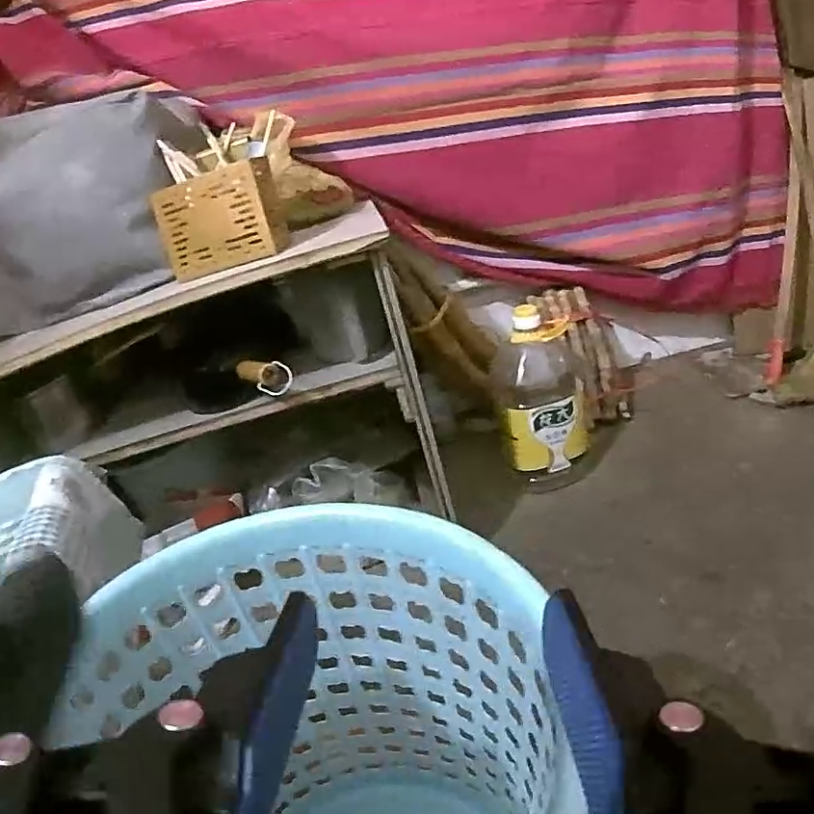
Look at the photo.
[request] Which sits further from the lens, the bottle at column 543, row 421 or the basket at column 217, row 222? Use a full sentence.
[reply] Of the basket at column 217, row 222 and the bottle at column 543, row 421, the one sitting further away is the bottle.
[request] What's the actual width across the bottle at column 543, row 421? Use a full sentence.
[reply] The real width of the bottle at column 543, row 421 is roughly 14.5 centimetres.
[request] The length of the bottle at column 543, row 421 is what? Use a full sentence.
[reply] The maximum extent of the bottle at column 543, row 421 is roughly 33.7 centimetres.
